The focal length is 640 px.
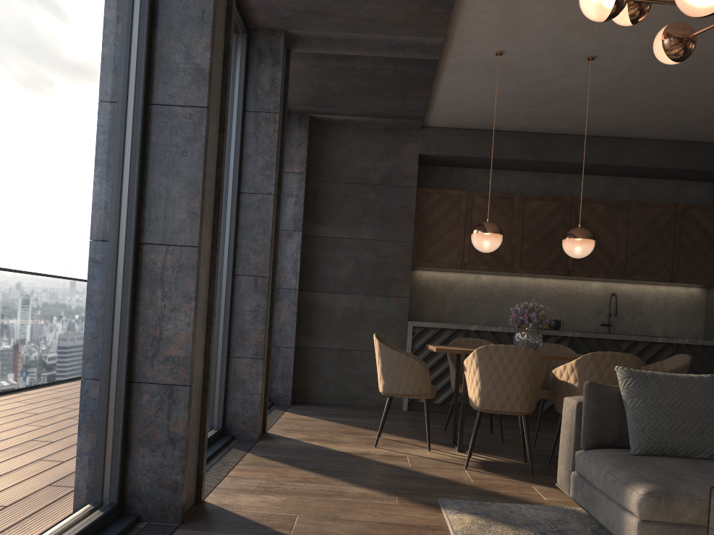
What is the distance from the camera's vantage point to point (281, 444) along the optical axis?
4.52m

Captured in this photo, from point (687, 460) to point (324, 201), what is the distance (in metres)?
4.77

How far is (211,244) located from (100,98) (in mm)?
880

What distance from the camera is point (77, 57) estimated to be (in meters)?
2.25

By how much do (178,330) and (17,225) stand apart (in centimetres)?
96

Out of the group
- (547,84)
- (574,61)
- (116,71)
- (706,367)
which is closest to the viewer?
(116,71)

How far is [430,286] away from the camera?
7.37 metres

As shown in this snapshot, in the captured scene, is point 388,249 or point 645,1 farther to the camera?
point 388,249

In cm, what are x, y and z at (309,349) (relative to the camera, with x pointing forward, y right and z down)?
(685, -52, 89)

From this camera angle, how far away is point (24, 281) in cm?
194

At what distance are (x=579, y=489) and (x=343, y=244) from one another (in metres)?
4.22

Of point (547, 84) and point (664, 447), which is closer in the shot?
point (664, 447)

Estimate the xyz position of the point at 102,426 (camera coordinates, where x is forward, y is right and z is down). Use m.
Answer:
(2.54, -1.03, 0.65)

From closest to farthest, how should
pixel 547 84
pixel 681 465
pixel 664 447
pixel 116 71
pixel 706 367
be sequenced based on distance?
pixel 116 71 → pixel 681 465 → pixel 664 447 → pixel 547 84 → pixel 706 367

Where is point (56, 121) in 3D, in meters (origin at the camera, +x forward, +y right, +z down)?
(2.11, -0.97, -0.47)

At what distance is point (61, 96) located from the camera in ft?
7.04

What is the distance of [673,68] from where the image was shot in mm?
5166

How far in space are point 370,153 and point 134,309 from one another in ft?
15.2

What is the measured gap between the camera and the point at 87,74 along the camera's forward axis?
91.4 inches

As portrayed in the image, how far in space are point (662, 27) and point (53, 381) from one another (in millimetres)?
4403

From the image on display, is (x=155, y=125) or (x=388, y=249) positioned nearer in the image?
(x=155, y=125)

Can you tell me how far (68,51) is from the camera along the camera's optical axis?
218cm

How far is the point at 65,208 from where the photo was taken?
2.19m
